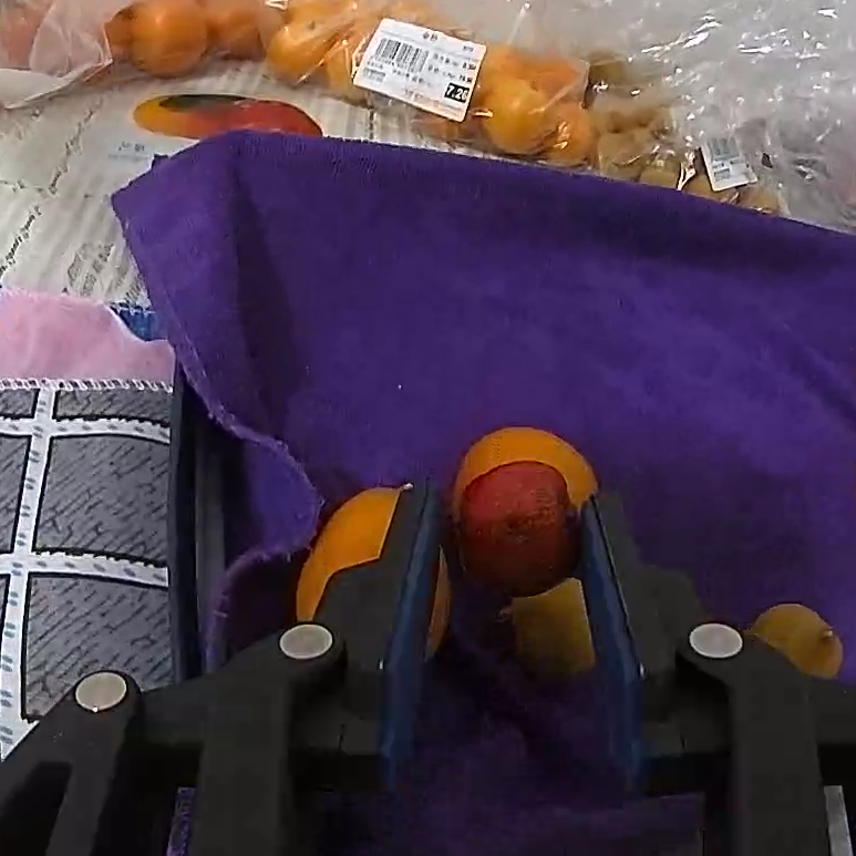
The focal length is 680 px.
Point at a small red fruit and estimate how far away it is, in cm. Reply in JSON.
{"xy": [515, 522], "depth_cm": 11.4}
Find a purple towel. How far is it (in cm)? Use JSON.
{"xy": [361, 307], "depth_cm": 20.6}
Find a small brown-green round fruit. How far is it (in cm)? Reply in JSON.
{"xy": [792, 627], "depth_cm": 15.0}
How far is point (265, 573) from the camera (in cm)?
11.8
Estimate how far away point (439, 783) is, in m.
0.11
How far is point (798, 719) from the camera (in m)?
0.06
